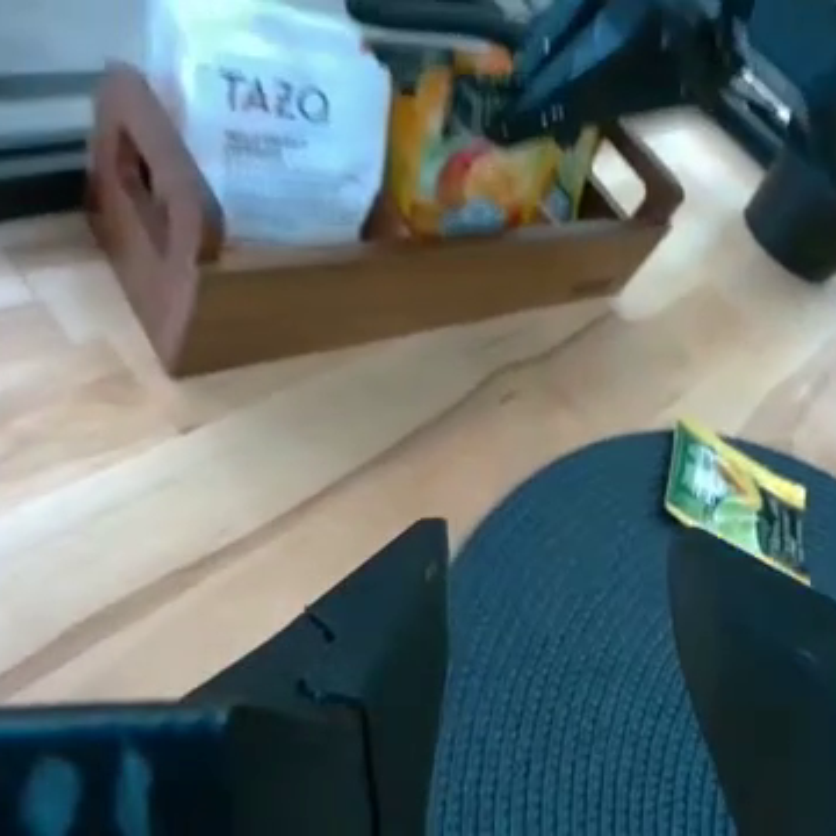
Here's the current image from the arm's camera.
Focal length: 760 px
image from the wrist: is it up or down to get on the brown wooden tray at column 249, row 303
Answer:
up
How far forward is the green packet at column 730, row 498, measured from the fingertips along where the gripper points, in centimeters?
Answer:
roughly 20.4 centimetres
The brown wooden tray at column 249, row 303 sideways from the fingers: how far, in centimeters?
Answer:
left by 8.9 centimetres
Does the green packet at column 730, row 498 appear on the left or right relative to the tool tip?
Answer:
right
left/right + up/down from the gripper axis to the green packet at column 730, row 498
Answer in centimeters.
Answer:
right by 9.0 centimetres, down by 8.8 centimetres
